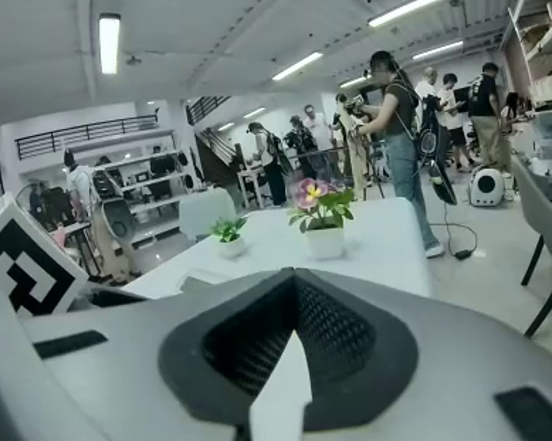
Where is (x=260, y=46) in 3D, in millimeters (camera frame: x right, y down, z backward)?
(-338, -3012, -2966)

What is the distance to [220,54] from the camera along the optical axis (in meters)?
2.741

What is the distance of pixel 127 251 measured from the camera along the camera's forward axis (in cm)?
234.8

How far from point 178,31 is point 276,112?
2816 millimetres

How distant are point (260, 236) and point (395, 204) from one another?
1.297 feet

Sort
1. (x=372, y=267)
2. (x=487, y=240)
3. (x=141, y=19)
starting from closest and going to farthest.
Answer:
(x=372, y=267), (x=487, y=240), (x=141, y=19)

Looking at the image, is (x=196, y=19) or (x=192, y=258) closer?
(x=192, y=258)

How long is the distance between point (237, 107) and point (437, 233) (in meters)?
4.551

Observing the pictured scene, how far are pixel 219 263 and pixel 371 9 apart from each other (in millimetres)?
3968

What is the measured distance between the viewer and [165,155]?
11.715ft

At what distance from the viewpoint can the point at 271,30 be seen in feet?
8.229

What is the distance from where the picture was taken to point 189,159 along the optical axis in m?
3.858

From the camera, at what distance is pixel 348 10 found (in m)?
2.120

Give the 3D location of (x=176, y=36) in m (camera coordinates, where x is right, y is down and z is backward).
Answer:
(-1.485, -2.469, -2.169)

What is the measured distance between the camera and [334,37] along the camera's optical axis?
9.749ft

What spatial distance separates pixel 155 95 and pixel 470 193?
543.2 centimetres

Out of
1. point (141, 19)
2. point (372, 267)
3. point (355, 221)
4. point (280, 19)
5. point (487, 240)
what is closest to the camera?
point (372, 267)

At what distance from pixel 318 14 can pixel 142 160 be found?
3.763 meters

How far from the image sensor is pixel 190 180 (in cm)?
384.8

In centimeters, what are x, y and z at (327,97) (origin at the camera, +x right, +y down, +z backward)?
(114.9, -276.2, -421.3)

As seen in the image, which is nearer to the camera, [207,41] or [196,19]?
[196,19]

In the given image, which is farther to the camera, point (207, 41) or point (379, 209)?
point (207, 41)

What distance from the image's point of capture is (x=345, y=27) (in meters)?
2.623
